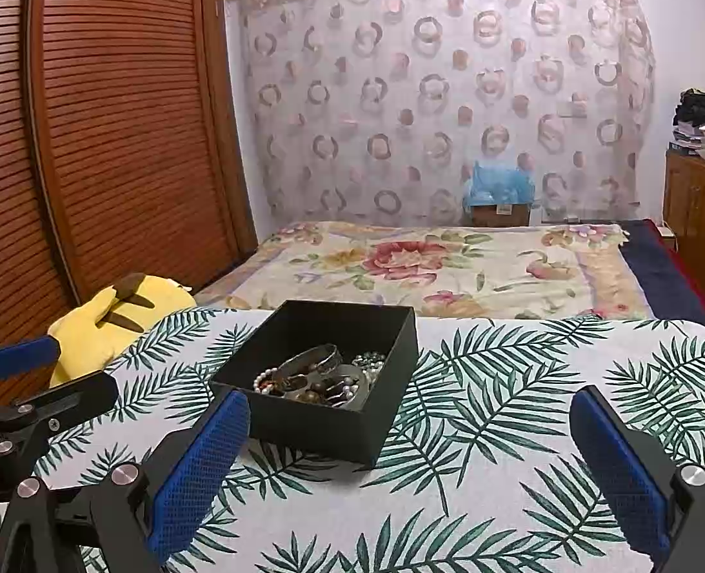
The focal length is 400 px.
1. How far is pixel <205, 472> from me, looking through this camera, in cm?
8.7
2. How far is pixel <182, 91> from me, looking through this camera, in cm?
114.7
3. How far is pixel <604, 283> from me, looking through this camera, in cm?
94.0
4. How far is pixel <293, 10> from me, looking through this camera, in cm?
188.3
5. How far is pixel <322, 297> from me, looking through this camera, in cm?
112.9
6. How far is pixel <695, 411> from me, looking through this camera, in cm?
21.2
